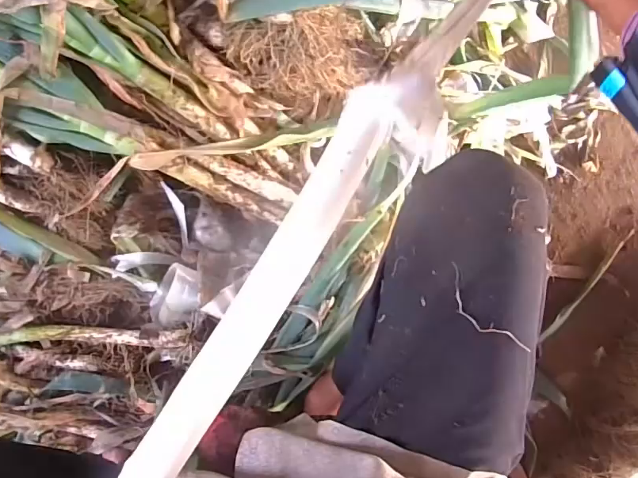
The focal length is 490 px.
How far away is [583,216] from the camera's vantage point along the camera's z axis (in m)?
0.81

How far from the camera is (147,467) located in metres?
0.21

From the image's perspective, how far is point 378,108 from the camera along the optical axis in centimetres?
24.3

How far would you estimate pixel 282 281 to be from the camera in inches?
9.12

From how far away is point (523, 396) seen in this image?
0.38 m

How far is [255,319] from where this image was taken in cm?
22.9

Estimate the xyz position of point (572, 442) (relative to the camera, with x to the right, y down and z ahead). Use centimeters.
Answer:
(45.2, 34.6, 71.8)

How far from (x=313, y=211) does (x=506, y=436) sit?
0.28 metres

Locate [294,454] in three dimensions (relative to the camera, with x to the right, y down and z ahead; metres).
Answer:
(-0.018, 0.179, 0.377)

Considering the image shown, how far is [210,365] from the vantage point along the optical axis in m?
0.22

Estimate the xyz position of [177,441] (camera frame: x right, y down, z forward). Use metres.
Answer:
(-0.067, 0.097, 0.212)

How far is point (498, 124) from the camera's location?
0.65 metres

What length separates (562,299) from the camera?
2.526 feet
